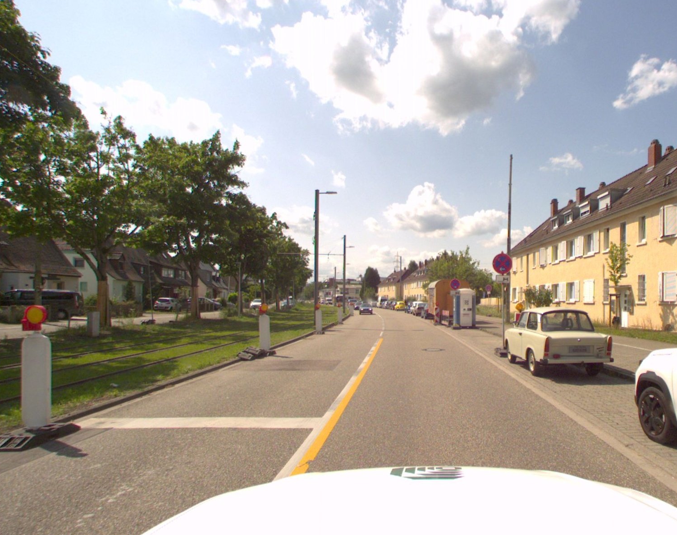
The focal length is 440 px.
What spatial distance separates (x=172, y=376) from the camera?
9.73 meters

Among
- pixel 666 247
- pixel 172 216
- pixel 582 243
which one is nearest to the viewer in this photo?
pixel 666 247

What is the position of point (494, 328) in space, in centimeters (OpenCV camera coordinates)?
(868, 331, 2290)

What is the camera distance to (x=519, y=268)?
39.1 metres

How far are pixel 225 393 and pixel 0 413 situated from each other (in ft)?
9.68

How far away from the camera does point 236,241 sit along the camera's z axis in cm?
3681

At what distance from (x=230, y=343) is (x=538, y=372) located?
12.3m

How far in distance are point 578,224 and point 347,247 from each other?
3382 centimetres

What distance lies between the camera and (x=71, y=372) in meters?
11.1

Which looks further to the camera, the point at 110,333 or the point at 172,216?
the point at 172,216

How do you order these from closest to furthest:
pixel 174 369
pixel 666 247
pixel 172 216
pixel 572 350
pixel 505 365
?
pixel 572 350, pixel 505 365, pixel 174 369, pixel 666 247, pixel 172 216

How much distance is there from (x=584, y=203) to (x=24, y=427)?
1198 inches

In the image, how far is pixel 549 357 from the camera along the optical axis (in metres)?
7.75

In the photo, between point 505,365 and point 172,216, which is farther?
point 172,216

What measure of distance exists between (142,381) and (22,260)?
1418 inches

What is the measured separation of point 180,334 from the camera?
74.8ft

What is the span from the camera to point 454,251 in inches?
2878

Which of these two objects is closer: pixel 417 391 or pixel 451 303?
pixel 417 391

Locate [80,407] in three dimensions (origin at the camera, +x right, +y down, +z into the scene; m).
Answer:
(-3.71, 2.08, 7.15)

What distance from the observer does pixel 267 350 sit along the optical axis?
13846 mm

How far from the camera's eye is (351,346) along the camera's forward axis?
51.6ft

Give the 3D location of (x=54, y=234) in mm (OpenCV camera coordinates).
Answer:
(-12743, -1388, 23301)

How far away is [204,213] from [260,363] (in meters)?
23.6
